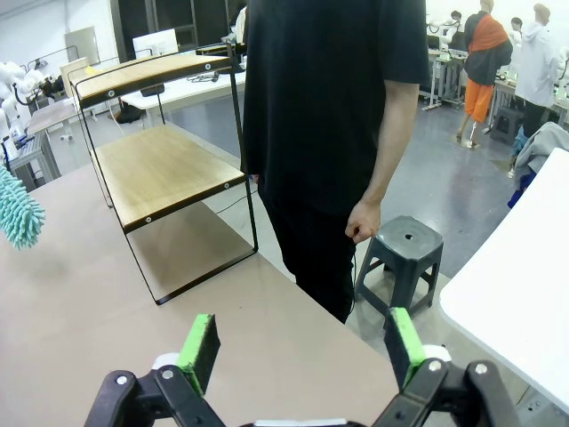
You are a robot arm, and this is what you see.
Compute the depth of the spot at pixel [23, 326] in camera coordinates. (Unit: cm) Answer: 44.1
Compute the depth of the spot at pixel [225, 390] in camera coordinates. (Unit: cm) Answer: 37.1
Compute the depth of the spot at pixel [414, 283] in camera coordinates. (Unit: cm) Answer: 121.4
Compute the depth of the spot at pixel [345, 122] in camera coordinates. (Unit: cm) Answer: 53.9
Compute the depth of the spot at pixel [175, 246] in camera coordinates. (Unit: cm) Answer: 61.5
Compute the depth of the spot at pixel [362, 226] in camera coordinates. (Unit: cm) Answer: 59.9
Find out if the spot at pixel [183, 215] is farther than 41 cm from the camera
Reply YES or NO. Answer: YES
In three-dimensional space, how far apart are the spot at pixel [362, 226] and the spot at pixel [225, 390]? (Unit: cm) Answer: 38.3
